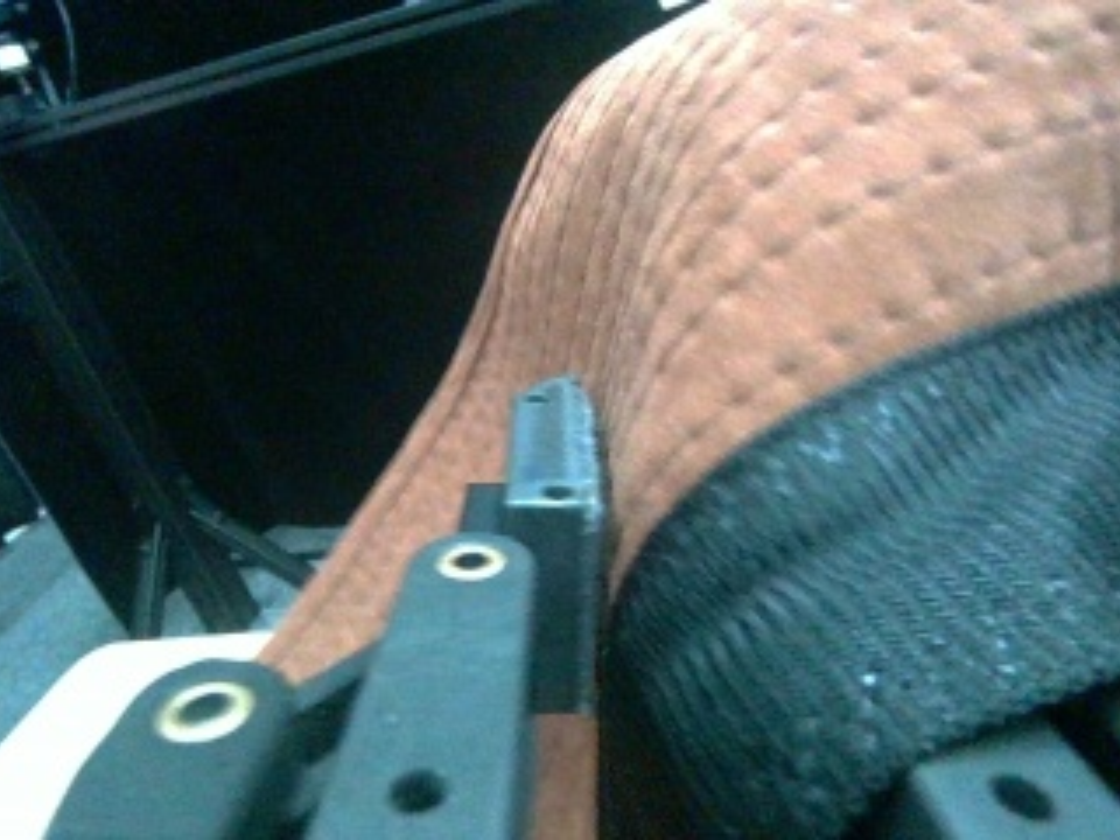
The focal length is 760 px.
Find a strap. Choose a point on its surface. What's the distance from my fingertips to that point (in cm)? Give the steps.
Where the fingertips would meet: pixel (607, 471), depth ≈ 11.4 cm
Strap: pixel (957, 561), depth ≈ 6.4 cm
Forward = object depth - fingertip depth = 6.4 - 11.4 = -5.0 cm
Right of the fingertips ≈ 2.5 cm
Down from the fingertips ≈ 0.4 cm
Distance = sqrt(forward^2 + right^2 + down^2) = sqrt((-5.0)^2 + 2.5^2 + 0.4^2) = 5.6 cm
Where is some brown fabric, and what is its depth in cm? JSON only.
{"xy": [887, 211], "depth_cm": 7.6}
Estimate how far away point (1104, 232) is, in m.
0.074
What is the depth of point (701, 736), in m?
0.069
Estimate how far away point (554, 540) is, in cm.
8.8
